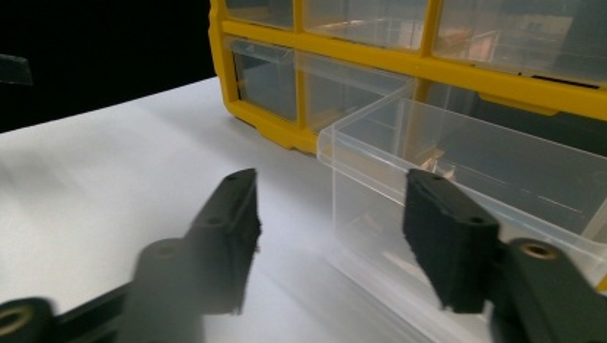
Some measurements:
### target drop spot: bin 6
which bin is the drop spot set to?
the drop spot is set to bin 6.

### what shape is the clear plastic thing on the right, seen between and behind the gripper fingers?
it's a rectangular box shape with an open top.

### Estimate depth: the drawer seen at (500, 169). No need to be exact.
20cm

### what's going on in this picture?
a dark two-fingered gripper is over a white surface in front of a yellow-framed organizer with clear drawers, one of them pulled out.

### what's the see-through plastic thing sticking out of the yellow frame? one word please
drawer

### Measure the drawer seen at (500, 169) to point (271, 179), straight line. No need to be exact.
19cm

